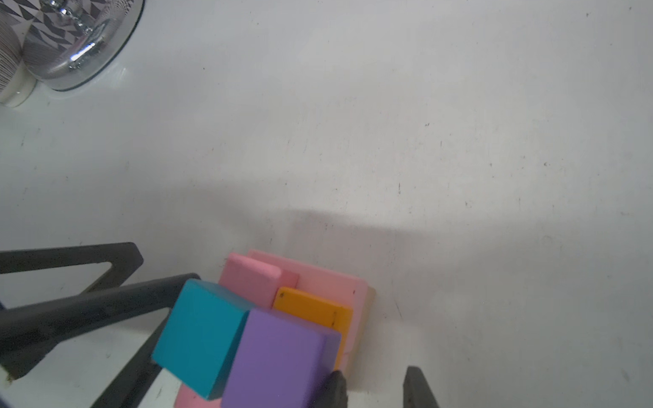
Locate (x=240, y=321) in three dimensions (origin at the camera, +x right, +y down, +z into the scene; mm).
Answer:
(-28, 37, 94)

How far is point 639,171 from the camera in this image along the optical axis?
110 millimetres

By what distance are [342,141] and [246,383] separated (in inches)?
5.02

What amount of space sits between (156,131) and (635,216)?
11.94 inches

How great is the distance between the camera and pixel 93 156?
10.46 inches

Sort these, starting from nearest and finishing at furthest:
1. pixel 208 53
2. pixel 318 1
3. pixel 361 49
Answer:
pixel 361 49 → pixel 318 1 → pixel 208 53

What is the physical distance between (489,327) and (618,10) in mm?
167

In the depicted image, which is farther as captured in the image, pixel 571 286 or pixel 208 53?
pixel 208 53

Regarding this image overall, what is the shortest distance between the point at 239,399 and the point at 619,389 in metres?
0.135

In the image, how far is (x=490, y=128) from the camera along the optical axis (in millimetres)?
141

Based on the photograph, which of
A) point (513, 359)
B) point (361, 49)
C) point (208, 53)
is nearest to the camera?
point (513, 359)

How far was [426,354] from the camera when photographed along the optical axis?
11.8cm

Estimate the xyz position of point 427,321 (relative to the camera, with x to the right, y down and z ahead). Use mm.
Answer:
(46, 50, 122)

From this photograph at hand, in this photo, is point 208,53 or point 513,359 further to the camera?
point 208,53

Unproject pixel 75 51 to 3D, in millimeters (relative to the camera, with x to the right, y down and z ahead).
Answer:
(-243, -138, 313)

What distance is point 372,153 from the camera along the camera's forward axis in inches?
6.38

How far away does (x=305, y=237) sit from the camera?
15.9cm

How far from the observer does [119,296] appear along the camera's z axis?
11.1 centimetres

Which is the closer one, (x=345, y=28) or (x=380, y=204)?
(x=380, y=204)

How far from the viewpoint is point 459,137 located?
146 millimetres

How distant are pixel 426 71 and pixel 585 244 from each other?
11.8 centimetres

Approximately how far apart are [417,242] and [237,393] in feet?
0.312

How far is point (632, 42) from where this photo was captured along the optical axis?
0.130 metres
